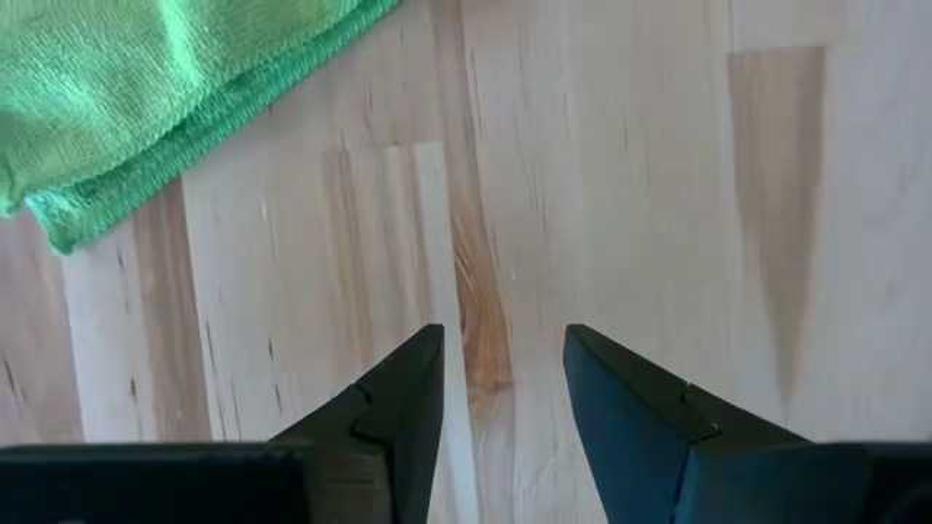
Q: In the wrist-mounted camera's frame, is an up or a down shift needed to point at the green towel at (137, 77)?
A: up
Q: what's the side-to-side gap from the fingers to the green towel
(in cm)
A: 11.0 left
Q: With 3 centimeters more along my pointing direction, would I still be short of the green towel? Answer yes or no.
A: Yes
